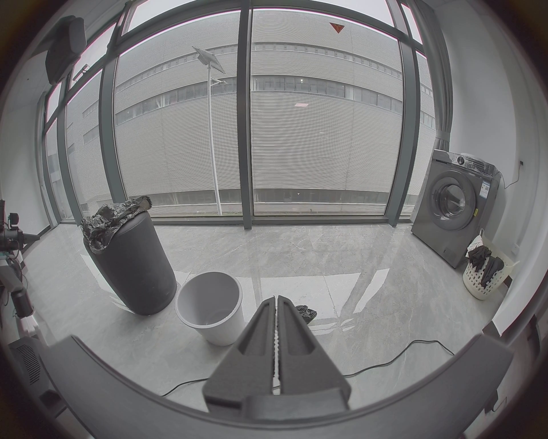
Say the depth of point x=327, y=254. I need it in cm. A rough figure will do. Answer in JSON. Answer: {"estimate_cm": 27}
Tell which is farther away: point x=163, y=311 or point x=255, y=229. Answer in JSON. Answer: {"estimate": "point x=255, y=229"}
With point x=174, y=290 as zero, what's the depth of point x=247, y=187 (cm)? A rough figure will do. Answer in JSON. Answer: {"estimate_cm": 13}
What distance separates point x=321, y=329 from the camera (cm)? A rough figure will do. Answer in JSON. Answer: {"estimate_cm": 15}
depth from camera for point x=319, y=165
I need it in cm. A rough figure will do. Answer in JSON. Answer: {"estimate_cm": 34}
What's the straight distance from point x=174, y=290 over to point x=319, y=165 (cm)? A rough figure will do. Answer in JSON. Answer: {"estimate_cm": 38}
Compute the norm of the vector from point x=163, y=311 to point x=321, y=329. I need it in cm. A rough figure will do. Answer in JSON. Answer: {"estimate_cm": 21}
